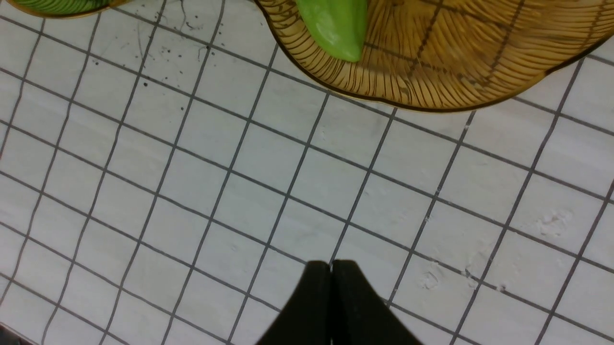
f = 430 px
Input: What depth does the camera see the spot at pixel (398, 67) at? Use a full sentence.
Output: The estimated depth of the spot at pixel (398, 67) from the camera is 29.5 cm.
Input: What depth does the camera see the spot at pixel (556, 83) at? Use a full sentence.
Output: The z-distance from the camera to the spot at pixel (556, 83) is 28.0 cm.
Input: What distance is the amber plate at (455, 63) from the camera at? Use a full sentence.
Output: The picture puts the amber plate at (455, 63) at a depth of 28.9 cm.
